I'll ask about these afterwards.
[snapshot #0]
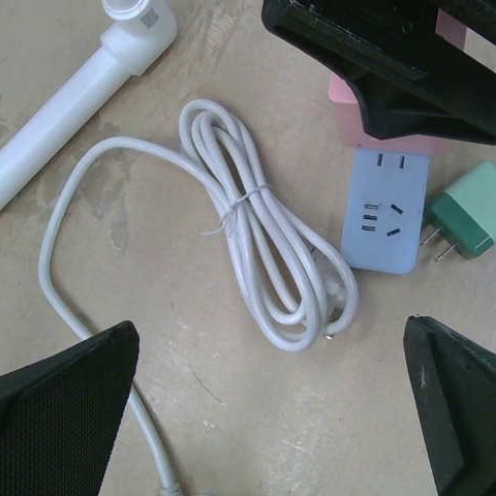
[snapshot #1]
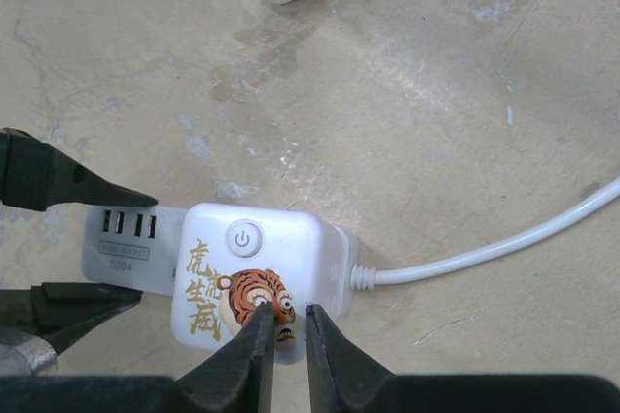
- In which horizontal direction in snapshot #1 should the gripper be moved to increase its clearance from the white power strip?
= right
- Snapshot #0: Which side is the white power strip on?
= right
